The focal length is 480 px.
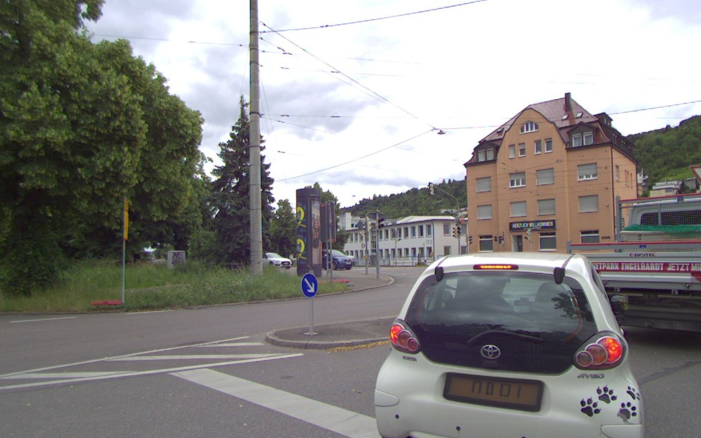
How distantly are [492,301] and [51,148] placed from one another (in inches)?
642

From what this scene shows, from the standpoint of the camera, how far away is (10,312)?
1328 centimetres

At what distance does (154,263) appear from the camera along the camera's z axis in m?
33.1

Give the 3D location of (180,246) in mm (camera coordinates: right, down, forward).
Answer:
(-13935, 2151, 38249)

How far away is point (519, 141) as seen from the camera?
5468cm

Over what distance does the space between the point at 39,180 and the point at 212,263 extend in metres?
16.4

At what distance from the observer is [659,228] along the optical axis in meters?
8.58

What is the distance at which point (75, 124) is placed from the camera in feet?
48.6

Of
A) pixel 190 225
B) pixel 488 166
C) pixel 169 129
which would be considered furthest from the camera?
pixel 488 166

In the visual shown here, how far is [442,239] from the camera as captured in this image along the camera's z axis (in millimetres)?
72426

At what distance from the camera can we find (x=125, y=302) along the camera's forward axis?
14.6 m

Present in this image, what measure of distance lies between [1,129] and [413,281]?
1618 cm

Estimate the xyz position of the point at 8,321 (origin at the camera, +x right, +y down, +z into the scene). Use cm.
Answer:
(-814, 234, 1088)

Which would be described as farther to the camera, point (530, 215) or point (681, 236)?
point (530, 215)

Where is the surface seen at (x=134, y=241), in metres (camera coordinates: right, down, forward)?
(-15.81, 1.58, 33.98)

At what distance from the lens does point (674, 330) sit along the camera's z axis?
8.15 m

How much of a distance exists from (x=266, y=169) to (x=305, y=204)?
8.48m

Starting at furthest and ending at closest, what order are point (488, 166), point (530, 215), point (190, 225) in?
point (488, 166) > point (530, 215) > point (190, 225)

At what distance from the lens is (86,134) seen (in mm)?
15215

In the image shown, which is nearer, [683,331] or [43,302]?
[683,331]

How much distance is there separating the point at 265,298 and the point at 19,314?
7113 millimetres

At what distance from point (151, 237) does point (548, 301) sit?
117 feet

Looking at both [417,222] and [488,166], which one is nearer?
[488,166]
